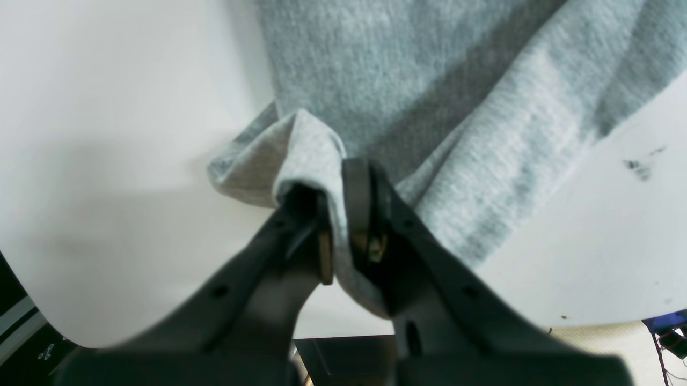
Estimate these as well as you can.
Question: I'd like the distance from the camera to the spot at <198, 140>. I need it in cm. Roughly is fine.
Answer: 17 cm

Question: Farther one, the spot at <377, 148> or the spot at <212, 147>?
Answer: the spot at <212, 147>

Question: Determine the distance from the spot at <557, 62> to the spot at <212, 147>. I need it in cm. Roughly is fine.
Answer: 17 cm

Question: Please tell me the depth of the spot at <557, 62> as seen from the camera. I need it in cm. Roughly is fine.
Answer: 11 cm

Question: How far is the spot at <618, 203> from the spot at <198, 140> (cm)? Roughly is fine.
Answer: 22 cm

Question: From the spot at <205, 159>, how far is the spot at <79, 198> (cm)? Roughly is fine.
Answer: 13 cm

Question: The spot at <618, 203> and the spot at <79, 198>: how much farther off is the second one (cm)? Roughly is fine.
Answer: 9 cm

